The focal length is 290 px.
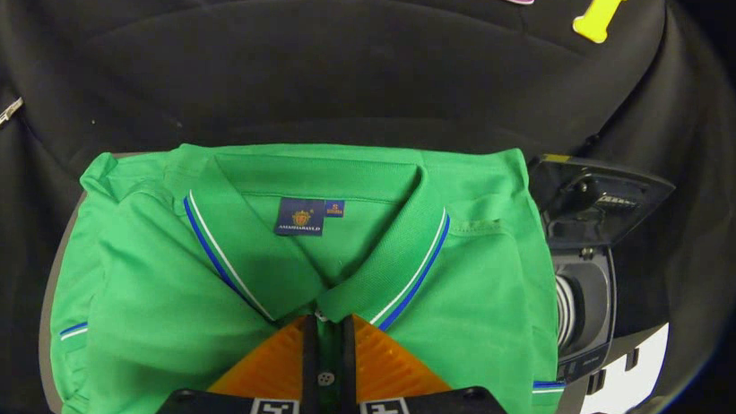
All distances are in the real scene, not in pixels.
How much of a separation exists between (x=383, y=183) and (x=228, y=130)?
2.141 feet

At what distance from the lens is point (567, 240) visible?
444 mm

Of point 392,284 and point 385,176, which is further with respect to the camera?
point 385,176

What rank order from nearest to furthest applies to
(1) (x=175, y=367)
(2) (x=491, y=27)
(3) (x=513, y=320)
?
(1) (x=175, y=367), (3) (x=513, y=320), (2) (x=491, y=27)

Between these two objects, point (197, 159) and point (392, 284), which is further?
point (197, 159)

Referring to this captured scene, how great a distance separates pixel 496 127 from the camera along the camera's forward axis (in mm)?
801

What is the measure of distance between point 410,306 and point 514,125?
83.7 centimetres

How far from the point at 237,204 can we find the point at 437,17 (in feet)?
1.89

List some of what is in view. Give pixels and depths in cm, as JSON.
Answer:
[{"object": "green polo shirt", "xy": [157, 305], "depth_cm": 13.6}]

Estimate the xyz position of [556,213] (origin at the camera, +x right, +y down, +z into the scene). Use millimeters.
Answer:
(268, 10, 356)

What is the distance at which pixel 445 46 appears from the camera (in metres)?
0.54

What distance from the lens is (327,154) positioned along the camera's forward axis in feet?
0.73

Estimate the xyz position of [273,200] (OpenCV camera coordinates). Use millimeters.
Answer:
(-65, -5, 196)

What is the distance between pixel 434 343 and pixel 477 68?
2.269 feet

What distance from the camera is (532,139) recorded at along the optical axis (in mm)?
856

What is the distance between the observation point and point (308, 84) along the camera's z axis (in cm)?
61.0

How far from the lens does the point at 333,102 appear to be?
0.67m

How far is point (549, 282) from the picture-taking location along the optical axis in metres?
0.18
